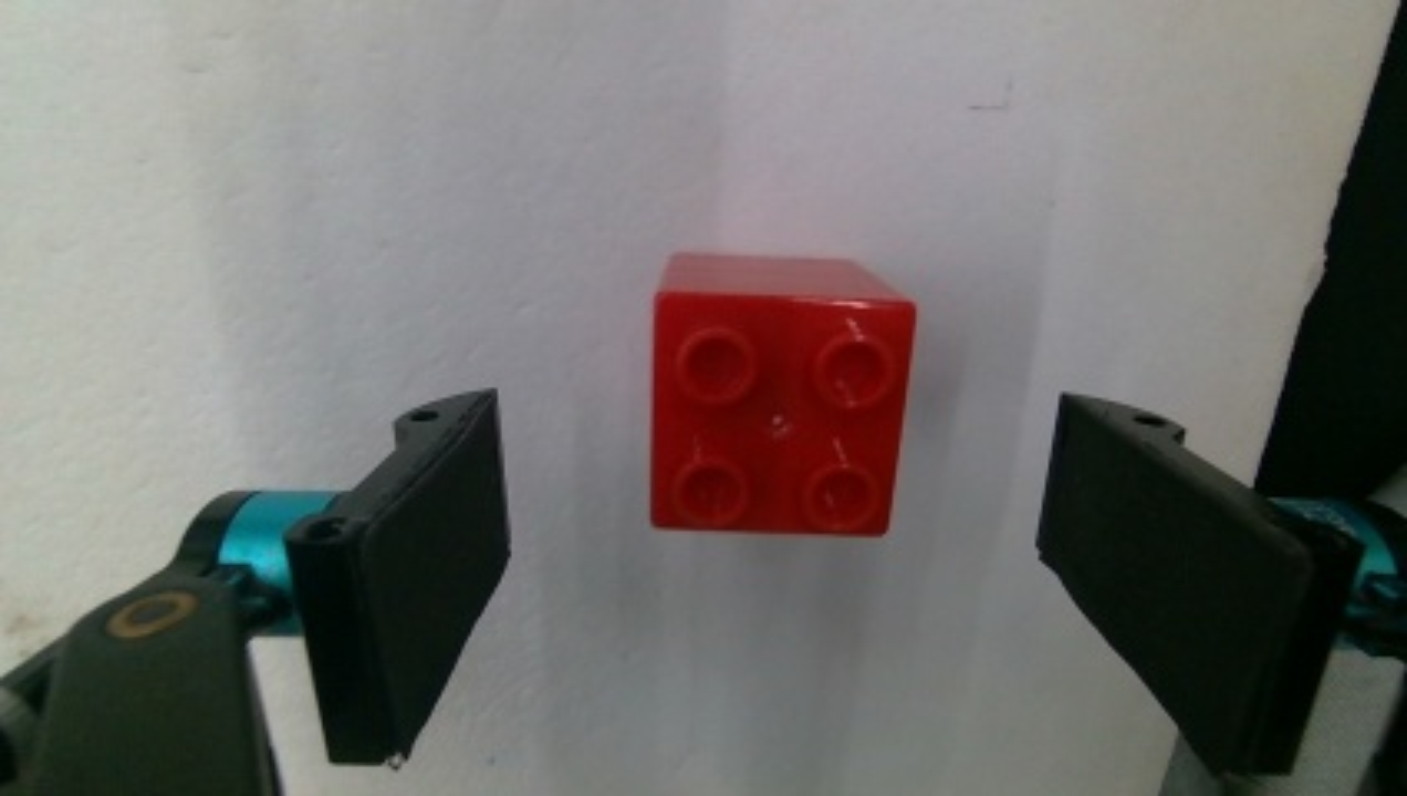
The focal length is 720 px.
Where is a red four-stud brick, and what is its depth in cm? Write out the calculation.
Pixel: (781, 396)
Edge pixels: (651, 390), (903, 400)
Size in pixels = sqrt((903 - 651)^2 + (400 - 390)^2) = 252 px
Physical size ≈ 3.0 cm
Depth = focal length * physical size / size in pixels = 720 * 3.0 / 252 = 8.6 cm
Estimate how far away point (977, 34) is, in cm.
11.6
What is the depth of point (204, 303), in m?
0.131
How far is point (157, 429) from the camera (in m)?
0.138
